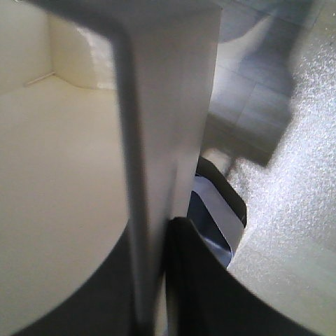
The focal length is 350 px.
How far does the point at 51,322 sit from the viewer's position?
0.202 feet

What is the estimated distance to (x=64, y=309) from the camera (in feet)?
0.218

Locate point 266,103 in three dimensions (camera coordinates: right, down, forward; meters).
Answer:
(0.210, -0.138, 0.748)

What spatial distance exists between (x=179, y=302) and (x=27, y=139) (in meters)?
0.349

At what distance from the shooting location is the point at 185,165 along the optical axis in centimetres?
17.6

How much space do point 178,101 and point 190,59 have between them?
2.1 cm

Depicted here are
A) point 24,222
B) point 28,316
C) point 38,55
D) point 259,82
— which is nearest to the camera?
point 28,316

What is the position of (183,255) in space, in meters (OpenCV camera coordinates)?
(0.004, 0.023, 0.092)

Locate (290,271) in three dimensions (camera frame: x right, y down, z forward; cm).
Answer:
(28.3, 24.0, 83.0)

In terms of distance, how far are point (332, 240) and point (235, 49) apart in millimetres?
456

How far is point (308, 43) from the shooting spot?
676mm

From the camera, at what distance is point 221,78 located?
2.525ft

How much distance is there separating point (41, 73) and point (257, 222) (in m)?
0.571

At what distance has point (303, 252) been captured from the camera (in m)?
0.801

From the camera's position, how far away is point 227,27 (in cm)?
73.0

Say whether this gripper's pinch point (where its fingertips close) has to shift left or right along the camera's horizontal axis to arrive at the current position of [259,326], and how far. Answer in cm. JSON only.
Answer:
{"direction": "right", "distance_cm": 1.9}

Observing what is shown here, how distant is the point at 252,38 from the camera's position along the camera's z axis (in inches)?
28.33

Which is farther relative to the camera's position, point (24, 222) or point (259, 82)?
point (259, 82)

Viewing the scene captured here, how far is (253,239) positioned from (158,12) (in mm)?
810

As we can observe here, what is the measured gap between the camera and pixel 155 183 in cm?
9.0

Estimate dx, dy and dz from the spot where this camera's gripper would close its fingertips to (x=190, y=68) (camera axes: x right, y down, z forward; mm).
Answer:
(12, -64, 9)

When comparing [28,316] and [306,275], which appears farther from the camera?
[306,275]

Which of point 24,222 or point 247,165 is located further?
point 247,165

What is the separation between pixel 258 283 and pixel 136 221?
84.8cm

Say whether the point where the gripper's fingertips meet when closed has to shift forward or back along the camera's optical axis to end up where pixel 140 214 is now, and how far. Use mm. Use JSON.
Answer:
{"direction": "back", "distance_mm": 34}

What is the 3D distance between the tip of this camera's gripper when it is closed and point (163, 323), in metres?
0.032

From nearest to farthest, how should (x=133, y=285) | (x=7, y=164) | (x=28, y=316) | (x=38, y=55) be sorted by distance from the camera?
(x=133, y=285), (x=28, y=316), (x=7, y=164), (x=38, y=55)
